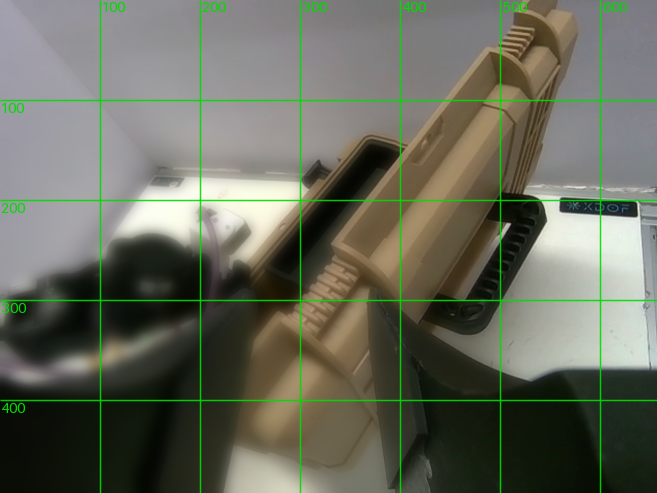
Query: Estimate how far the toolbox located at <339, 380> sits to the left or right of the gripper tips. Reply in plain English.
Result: Compared with the fingertips, the toolbox located at <339, 380> sits off to the side by 0.012 m right.
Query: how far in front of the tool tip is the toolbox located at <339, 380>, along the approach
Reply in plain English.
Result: The forward offset of the toolbox located at <339, 380> from the gripper's fingertips along the gripper's axis is 0.009 m.
